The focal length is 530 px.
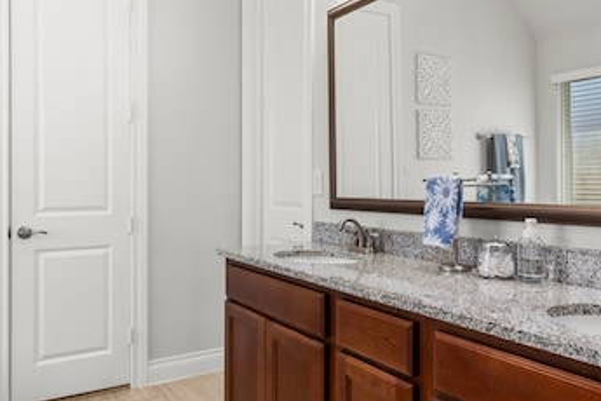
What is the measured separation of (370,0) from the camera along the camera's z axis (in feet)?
7.26

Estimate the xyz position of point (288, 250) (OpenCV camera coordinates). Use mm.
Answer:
(-53, 212, 2302)

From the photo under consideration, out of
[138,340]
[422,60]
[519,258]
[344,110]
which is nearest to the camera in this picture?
[519,258]

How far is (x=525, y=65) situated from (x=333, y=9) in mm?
1066

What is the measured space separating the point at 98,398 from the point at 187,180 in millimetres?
1264

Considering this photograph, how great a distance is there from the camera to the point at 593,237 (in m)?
1.46

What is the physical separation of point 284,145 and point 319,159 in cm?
49

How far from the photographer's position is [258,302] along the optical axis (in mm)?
1964

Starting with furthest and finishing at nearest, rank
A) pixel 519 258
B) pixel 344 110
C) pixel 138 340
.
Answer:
pixel 138 340 → pixel 344 110 → pixel 519 258

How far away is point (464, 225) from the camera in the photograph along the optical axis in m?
1.85

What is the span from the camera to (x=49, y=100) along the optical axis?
8.86 feet

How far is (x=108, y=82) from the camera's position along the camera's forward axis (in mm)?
2857

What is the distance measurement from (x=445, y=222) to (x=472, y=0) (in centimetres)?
76

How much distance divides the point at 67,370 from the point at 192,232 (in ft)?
3.20

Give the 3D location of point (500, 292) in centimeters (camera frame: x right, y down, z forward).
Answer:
(51, 23, 137)

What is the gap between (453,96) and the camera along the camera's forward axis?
6.11 ft

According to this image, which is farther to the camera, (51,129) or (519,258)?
(51,129)

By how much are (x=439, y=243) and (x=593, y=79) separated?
64 centimetres

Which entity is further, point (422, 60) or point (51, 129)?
point (51, 129)

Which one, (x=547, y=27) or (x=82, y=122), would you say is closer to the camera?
(x=547, y=27)

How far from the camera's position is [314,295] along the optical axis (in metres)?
1.65

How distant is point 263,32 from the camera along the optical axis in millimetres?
3194

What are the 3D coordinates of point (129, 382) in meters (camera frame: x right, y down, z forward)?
(-0.95, 1.01, 2.97)
